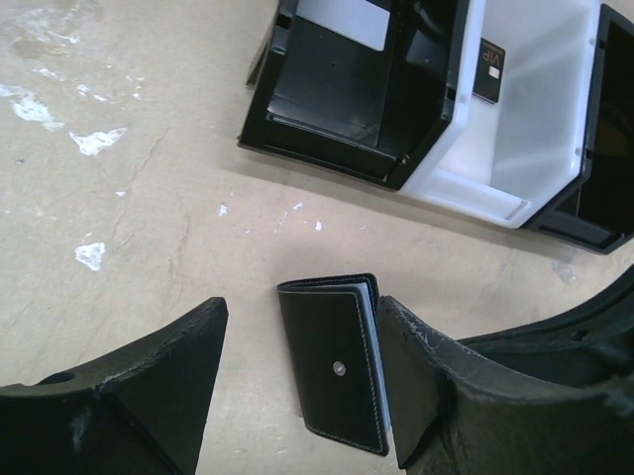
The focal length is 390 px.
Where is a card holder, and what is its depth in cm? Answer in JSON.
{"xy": [332, 361], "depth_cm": 23.8}
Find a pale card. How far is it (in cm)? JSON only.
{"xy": [342, 20], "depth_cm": 29.7}
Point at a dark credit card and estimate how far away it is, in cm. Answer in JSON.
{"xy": [487, 71], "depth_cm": 35.3}
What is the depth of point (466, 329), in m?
0.34
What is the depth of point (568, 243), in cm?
35.9
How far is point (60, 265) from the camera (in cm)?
22.9
